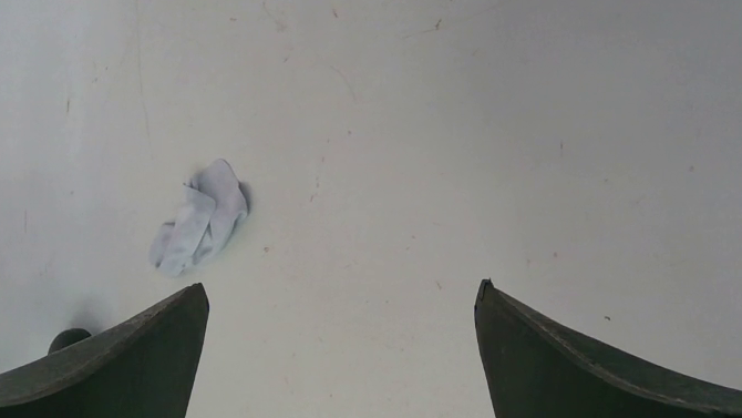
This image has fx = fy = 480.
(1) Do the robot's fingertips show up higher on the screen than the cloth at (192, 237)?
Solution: No.
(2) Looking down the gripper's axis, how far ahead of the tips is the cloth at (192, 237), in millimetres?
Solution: 178 mm.
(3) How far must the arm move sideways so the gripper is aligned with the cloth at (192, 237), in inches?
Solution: For the cloth at (192, 237): 5.0 in to the left.
